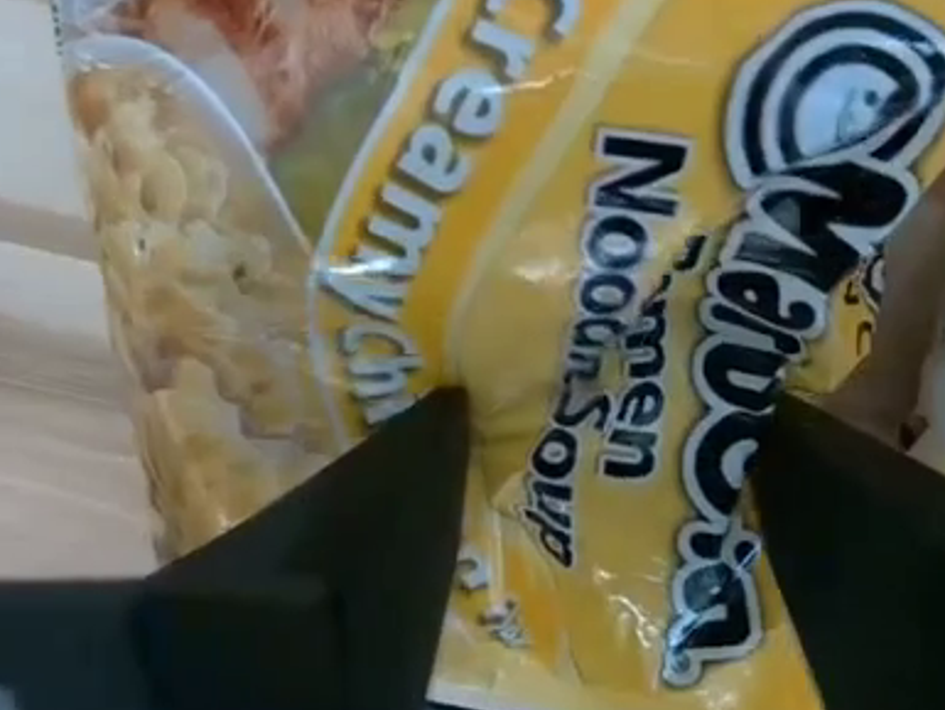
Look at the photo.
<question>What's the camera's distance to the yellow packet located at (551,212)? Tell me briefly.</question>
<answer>It's roughly 3.4 in from the lens.</answer>
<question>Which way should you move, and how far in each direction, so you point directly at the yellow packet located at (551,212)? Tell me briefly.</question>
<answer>0.3 in to the left and 1.3 in up.</answer>
